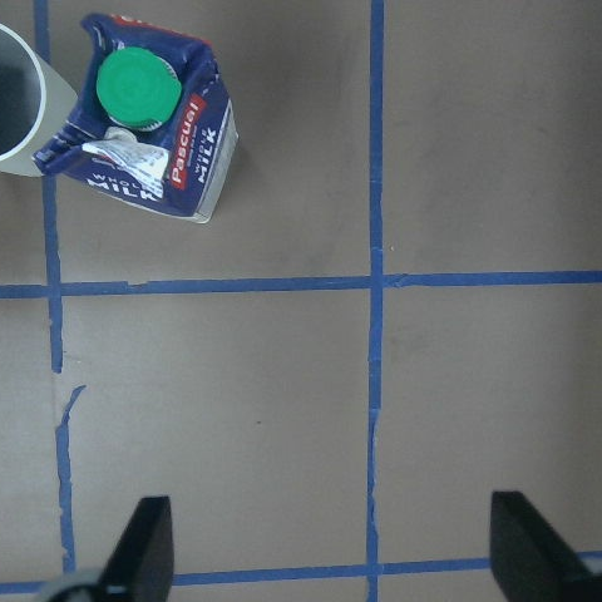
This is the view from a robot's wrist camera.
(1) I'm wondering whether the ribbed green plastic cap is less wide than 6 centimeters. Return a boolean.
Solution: True
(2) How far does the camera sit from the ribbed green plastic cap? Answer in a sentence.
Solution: The picture puts the ribbed green plastic cap at a depth of 24.2 centimeters.
